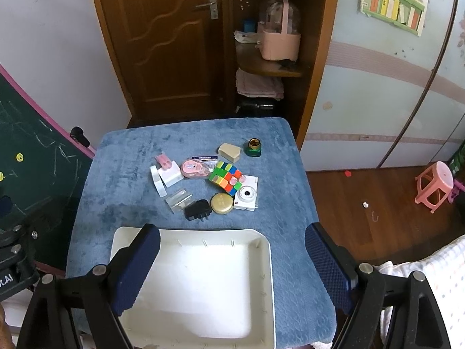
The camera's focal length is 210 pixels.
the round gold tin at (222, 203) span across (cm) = 5.4
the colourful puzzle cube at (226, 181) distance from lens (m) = 0.465
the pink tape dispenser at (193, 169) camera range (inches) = 19.8
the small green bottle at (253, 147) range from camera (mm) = 560
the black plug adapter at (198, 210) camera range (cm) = 46.8
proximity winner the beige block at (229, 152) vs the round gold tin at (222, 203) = round gold tin
